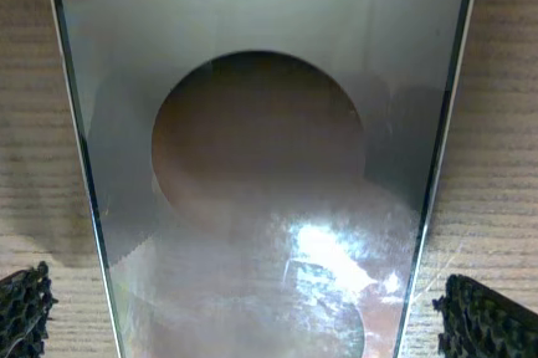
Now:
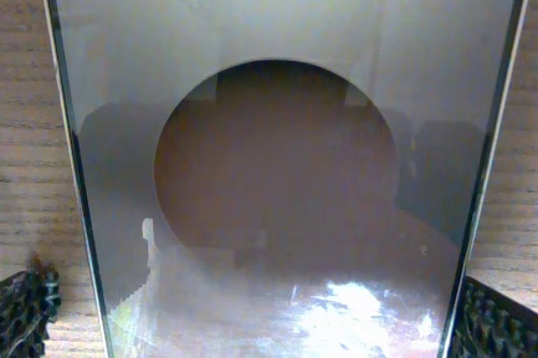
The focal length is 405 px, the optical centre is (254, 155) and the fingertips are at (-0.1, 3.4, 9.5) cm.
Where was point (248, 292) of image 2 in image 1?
[236, 257]
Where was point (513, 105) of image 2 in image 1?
[467, 89]
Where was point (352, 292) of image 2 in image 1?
[327, 254]
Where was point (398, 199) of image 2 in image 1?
[365, 173]
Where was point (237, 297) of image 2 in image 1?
[227, 262]
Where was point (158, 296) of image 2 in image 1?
[156, 261]
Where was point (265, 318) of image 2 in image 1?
[251, 279]
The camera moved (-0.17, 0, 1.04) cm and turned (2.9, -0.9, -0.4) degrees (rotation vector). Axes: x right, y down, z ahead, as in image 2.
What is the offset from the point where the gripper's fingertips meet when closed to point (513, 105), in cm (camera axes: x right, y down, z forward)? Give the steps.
In image 1: (467, 89)
Lens distortion: small
Without the rotation = (467, 89) rotated by (-2.9, 0.9, 0.4) degrees = (474, 111)
Shift in x = 474 - 513 = -39 px
Pixels from centre = 474 - 254 = 220 px
Depth = (focal length · move right - pixels from centre · move ahead) / shift = (405 · (-0.17) - 220 · 1.04) / (-39) = (-68.85 - 228.8) / (-39) = -297.65 / (-39) = 7.6 cm
Right of the camera = (x - centre x) · depth / focal length = (513 - 254) · 7.6 / 405 = 4.9 cm
Down from the camera = (y - centre y) · depth / focal length = (105 - 155) · 7.6 / 405 = -0.9 cm
Offset = (right, down, depth) - fingertips = (4.9, -0.9, 7.6) - (-0.1, 3.4, 9.5) = (5.0, -4.3, -1.9) cm
Would closing now pinch that exact spot? no
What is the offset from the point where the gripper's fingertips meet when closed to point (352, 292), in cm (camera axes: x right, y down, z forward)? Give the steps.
In image 1: (327, 254)
Lens distortion: small
Without the rotation = (327, 254) rotated by (-2.9, 0.9, 0.4) degrees = (334, 277)
Shift in x = 334 - 352 = -18 px
Pixels from centre = 334 - 254 = 80 px
Depth = (focal length · move right - pixels from centre · move ahead) / shift = (405 · (-0.17) - 80 · 1.04) / (-18) = (-68.85 - 83.2) / (-18) = -152.05 / (-18) = 8.4 cm
Right of the camera = (x - centre x) · depth / focal length = (352 - 254) · 8.4 / 405 = 2.0 cm
Down from the camera = (y - centre y) · depth / focal length = (292 - 155) · 8.4 / 405 = 2.8 cm
Offset = (right, down, depth) - fingertips = (2.0, 2.8, 8.4) - (-0.1, 3.4, 9.5) = (2.1, -0.6, -1.1) cm
Would closing now pinch that exact spot? maybe
